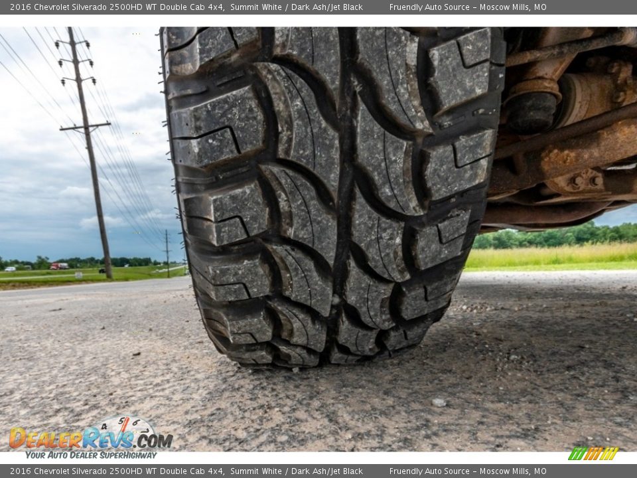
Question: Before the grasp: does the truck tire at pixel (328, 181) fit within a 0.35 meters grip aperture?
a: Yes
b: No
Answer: a: Yes

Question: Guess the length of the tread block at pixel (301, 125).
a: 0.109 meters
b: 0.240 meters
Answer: a: 0.109 meters

